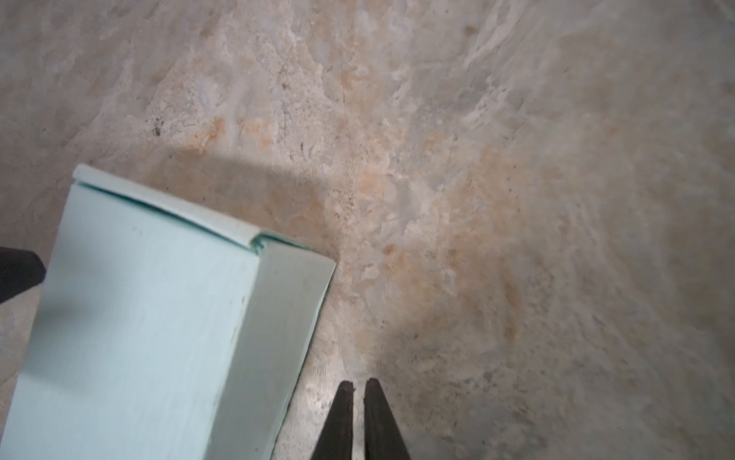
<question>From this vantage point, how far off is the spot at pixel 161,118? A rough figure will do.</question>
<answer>Approx. 0.16 meters.</answer>
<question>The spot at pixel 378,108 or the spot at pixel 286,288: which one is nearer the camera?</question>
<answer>The spot at pixel 286,288.</answer>
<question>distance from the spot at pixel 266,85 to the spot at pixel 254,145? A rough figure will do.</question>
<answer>Approx. 0.03 meters.</answer>
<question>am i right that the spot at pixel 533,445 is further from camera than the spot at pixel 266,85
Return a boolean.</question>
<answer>False</answer>
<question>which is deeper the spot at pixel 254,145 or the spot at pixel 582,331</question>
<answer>The spot at pixel 254,145.</answer>
